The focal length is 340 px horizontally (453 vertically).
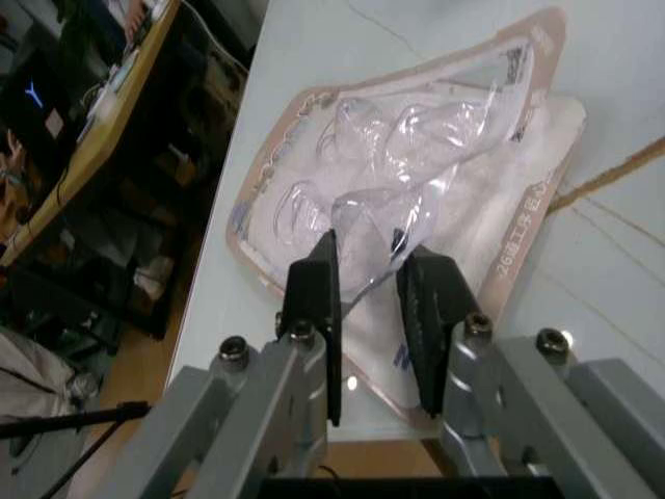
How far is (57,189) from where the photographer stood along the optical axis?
1.08 metres

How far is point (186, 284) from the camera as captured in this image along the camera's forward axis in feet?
6.28

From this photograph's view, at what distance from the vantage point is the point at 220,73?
2.11 m

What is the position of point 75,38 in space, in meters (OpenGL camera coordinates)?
(-1.441, 0.881, -1.870)

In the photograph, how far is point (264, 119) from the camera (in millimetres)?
271

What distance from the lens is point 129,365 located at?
6.360ft

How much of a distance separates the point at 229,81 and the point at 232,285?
2.19 meters

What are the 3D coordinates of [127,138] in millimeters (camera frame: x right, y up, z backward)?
(-603, 242, -985)

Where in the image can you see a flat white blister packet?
(417,197)

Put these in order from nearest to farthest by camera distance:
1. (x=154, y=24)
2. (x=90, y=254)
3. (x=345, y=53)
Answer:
(x=345, y=53), (x=154, y=24), (x=90, y=254)

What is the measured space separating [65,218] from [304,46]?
4.015 feet

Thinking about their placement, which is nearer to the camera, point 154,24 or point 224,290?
point 224,290

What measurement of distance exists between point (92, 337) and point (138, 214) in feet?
2.38

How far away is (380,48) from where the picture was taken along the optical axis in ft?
0.68

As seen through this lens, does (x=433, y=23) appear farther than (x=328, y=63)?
No

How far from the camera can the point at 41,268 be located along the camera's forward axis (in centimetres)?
146.9

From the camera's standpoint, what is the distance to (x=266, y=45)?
13.18 inches

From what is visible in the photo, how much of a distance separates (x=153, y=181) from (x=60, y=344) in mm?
1789
